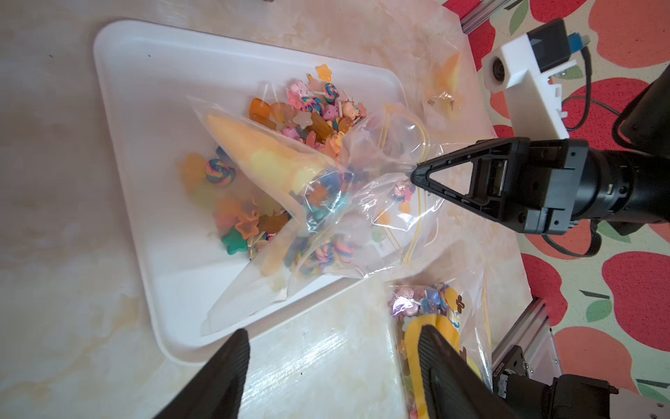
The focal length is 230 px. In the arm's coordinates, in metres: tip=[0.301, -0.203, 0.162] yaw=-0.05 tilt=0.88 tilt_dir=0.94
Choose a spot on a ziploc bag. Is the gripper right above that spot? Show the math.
Ziploc bag: at (371, 207)
Going straight down, the gripper lands at: (242, 298)
Error right in the picture: about 0.074 m
Error up in the picture: about 0.071 m
Picture right, in the arm's axes = (cos(yaw), sin(yaw)) = (cos(-0.05), sin(-0.05)) = (0.999, -0.050)
Picture up, in the arm's axes = (-sin(yaw), cos(yaw)) = (0.050, 0.999)
Move = error right * picture right + error up * picture up = 0.074 * (0.999, -0.050) + 0.071 * (0.050, 0.999) = (0.077, 0.067) m
Target = tip + move = (0.301, -0.203) + (0.077, 0.067) = (0.378, -0.136) m
Distance to move = sqrt(0.077^2 + 0.067^2) = 0.102 m
Lined up (within 0.02 m)? 0.102 >= 0.02, so no
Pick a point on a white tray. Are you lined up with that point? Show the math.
White tray: at (159, 64)
Going straight down, the gripper lands at: (242, 298)
Error right in the picture: about -0.087 m
Error up in the picture: about 0.190 m
Picture right, in the arm's axes = (cos(yaw), sin(yaw)) = (cos(-0.05), sin(-0.05)) = (0.999, -0.050)
Picture up, in the arm's axes = (-sin(yaw), cos(yaw)) = (0.050, 0.999)
Move = error right * picture right + error up * picture up = -0.087 * (0.999, -0.050) + 0.190 * (0.050, 0.999) = (-0.077, 0.194) m
Target = tip + move = (0.301, -0.203) + (-0.077, 0.194) = (0.224, -0.009) m
Distance to move = sqrt((-0.077)^2 + 0.194^2) = 0.209 m
Lined up (within 0.02 m)? 0.209 >= 0.02, so no
